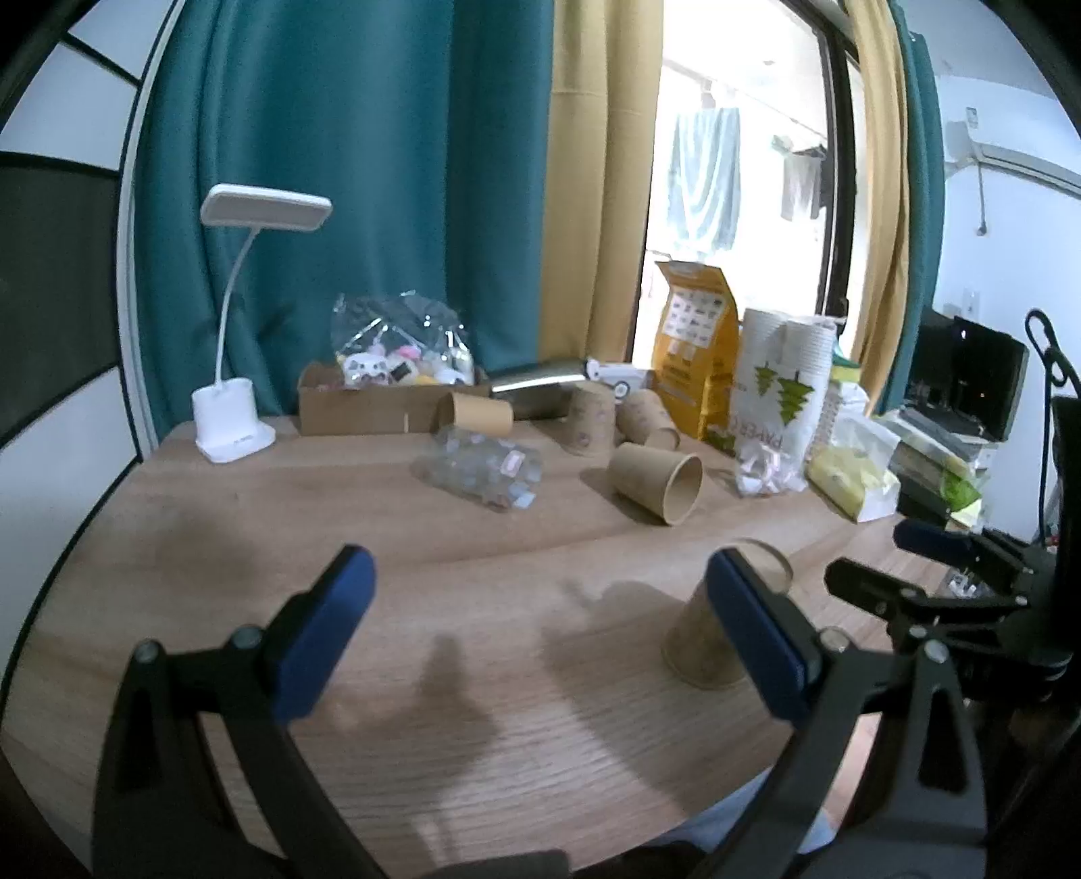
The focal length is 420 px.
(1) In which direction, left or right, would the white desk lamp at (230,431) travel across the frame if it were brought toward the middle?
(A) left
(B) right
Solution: B
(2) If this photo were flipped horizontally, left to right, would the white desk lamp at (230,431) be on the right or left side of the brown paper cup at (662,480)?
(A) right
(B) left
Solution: A
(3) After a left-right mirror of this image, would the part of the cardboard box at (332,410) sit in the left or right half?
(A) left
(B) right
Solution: B
